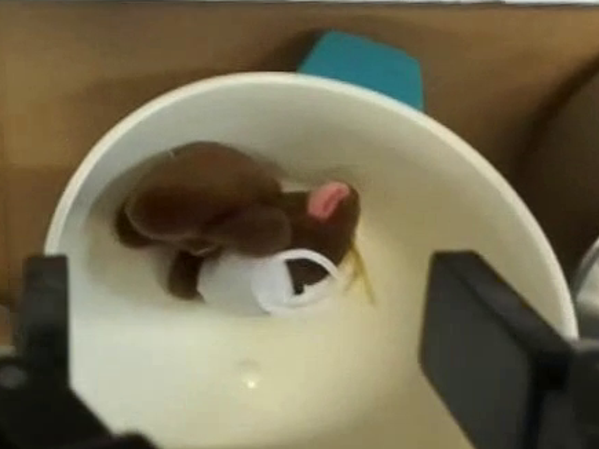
**What is the depth value of the spot at pixel 467,112, in mm? Tell me briefly.**
The distance from the camera to the spot at pixel 467,112 is 308 mm.

**What is the depth value of the spot at pixel 30,154, in mm? Tell me briefly.**
The distance from the camera to the spot at pixel 30,154 is 296 mm.

**What is the depth value of the spot at pixel 50,157, in mm? Tell me briefly.**
The distance from the camera to the spot at pixel 50,157 is 298 mm.

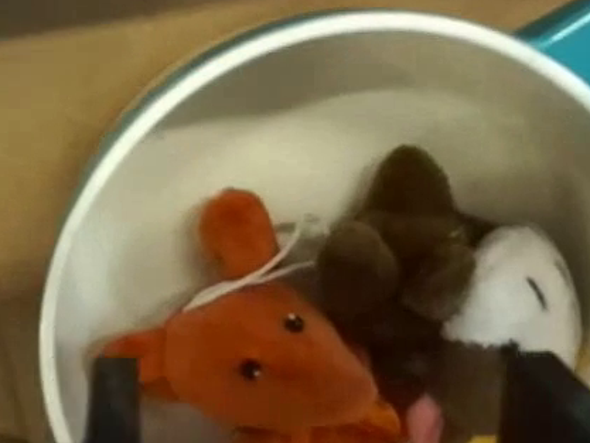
**What is the depth value of the spot at pixel 54,60, in mm? Tell me briefly.**
The distance from the camera to the spot at pixel 54,60 is 240 mm.

**What is the depth value of the spot at pixel 77,21, in mm? Tell me briefly.**
The distance from the camera to the spot at pixel 77,21 is 239 mm.

**What is the depth value of the spot at pixel 38,116, in mm? Tell me briefly.**
The distance from the camera to the spot at pixel 38,116 is 243 mm.

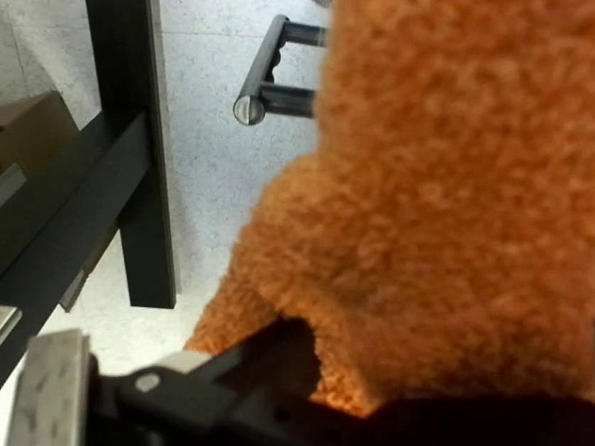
**What is the depth value of the cloth at 475,215, in mm? Tell me briefly.**
The distance from the camera to the cloth at 475,215 is 95 mm.

**What is the depth value of the spot at pixel 196,61, in mm? Tell me briefly.**
The distance from the camera to the spot at pixel 196,61 is 695 mm.

**What is the depth value of the spot at pixel 588,21, in mm? Tell me briefly.**
The distance from the camera to the spot at pixel 588,21 is 81 mm.

